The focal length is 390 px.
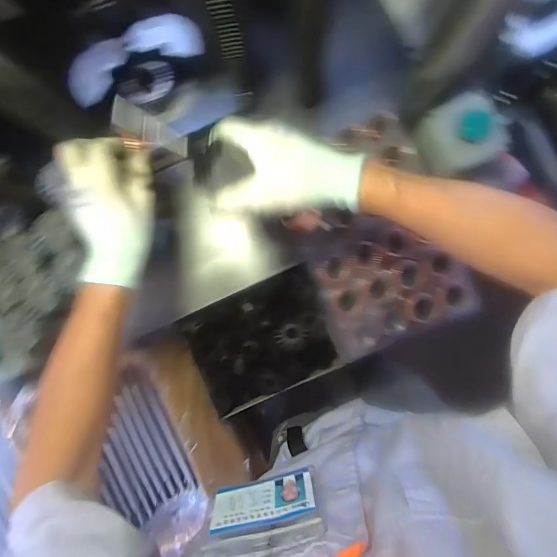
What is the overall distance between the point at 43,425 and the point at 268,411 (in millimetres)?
1099

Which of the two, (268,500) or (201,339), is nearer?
(268,500)

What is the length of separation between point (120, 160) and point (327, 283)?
291 mm

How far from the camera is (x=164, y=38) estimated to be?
1.557ft

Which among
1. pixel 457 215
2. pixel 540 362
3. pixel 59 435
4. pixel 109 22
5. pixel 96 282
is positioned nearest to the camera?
pixel 540 362

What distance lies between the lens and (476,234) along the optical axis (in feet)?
1.043

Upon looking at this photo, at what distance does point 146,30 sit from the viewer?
0.477 m

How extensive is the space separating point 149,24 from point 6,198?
0.936 feet

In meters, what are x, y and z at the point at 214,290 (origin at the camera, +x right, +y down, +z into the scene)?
(-0.093, 0.017, 0.565)

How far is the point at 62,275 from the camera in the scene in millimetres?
493

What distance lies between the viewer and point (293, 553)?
0.903 feet

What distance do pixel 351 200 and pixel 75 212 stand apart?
273 millimetres

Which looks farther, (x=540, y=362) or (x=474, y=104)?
(x=474, y=104)

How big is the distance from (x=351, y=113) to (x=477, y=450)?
1.831ft

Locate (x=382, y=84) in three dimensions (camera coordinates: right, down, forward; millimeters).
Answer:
(169, -314, 626)

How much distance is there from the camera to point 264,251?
56.4 cm

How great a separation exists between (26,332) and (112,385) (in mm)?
195

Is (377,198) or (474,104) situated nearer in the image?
(377,198)

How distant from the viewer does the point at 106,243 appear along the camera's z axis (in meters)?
0.396

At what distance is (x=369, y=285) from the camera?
51.8 cm

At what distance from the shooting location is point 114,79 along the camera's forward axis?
0.480m

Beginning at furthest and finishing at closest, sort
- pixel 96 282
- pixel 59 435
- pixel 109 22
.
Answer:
1. pixel 109 22
2. pixel 96 282
3. pixel 59 435

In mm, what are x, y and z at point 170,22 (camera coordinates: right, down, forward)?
(-131, -311, 470)
